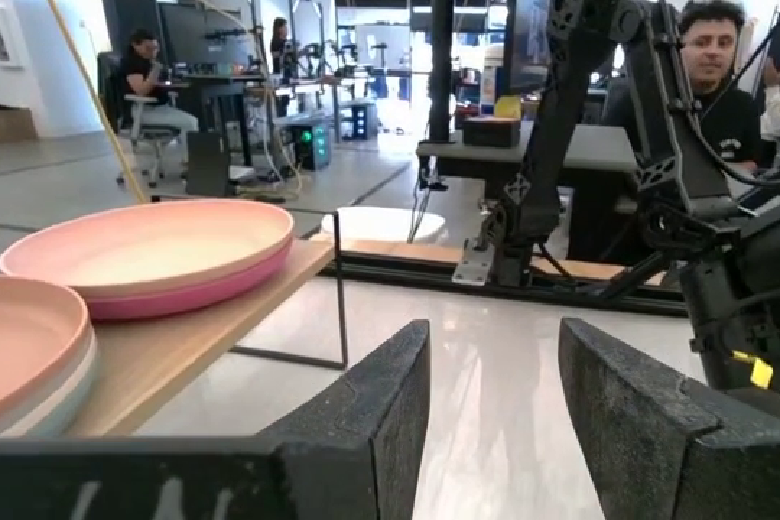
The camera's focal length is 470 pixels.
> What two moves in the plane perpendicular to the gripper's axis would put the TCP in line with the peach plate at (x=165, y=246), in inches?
10.3 in to the left, then 2.6 in down.
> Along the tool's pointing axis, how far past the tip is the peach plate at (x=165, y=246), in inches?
11.3 in.
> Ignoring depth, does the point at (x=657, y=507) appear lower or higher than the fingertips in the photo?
Lower.
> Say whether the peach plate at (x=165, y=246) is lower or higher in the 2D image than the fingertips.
Higher.
